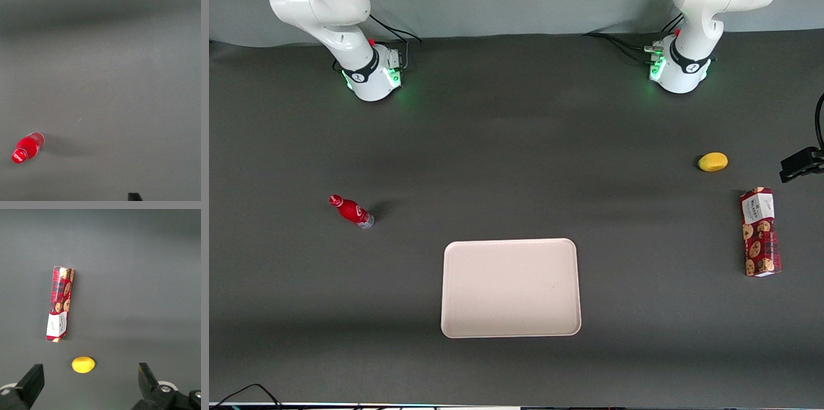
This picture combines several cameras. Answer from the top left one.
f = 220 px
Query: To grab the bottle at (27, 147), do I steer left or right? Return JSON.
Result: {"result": "left"}
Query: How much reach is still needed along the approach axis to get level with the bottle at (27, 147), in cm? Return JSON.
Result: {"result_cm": 33.4}
